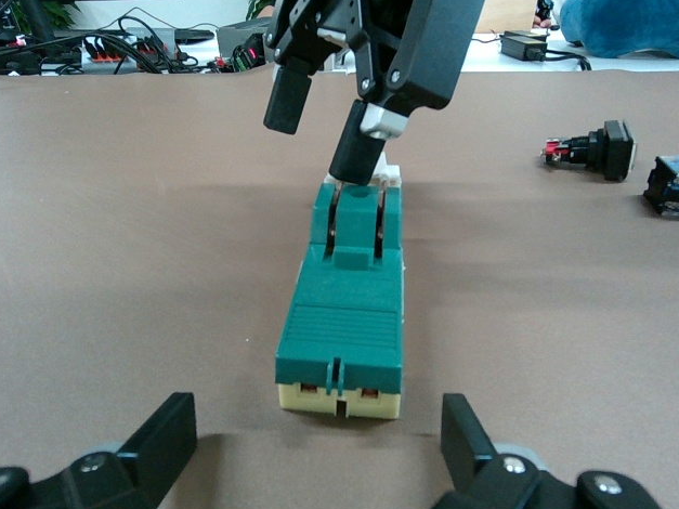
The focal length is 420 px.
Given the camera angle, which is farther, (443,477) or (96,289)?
(96,289)

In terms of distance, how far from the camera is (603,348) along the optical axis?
18.2 centimetres

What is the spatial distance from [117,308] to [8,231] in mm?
135

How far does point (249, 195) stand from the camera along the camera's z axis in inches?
12.47

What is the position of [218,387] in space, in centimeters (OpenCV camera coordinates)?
(-4.9, 5.4, 16.9)

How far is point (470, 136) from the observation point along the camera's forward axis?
418 millimetres

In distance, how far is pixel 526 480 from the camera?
9.8 centimetres

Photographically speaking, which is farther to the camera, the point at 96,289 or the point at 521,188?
the point at 521,188

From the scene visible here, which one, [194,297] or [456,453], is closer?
[456,453]

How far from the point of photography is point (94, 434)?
152 millimetres

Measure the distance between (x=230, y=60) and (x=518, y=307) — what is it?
77.8 cm

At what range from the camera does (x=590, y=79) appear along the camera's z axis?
0.622m

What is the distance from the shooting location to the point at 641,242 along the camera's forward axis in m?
0.252

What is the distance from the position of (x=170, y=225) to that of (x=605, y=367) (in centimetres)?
25.8

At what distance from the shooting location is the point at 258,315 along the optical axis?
0.204 meters

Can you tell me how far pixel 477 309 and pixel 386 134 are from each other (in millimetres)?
95

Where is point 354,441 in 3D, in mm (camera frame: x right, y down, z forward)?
(5, 67, 148)
